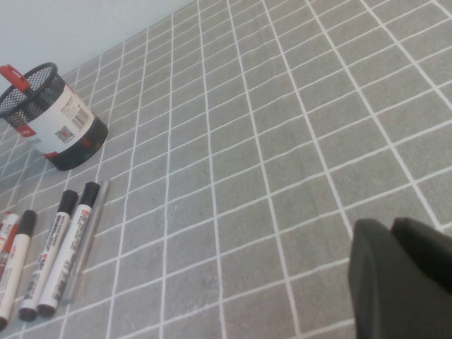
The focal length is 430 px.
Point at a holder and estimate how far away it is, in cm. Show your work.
Position in the image: (53, 120)
Edge pixels: (19, 134), (72, 89)
Apparent size = √((72 − 19)² + (134 − 89)²) = 70 px
True size ≈ 8.0 cm
Distance from the camera = focal length × true size ÷ apparent size = 430 × 8.0 ÷ 70 = 49.1 cm
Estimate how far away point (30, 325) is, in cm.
36.9
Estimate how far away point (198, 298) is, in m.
0.31
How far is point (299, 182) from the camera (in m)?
0.33
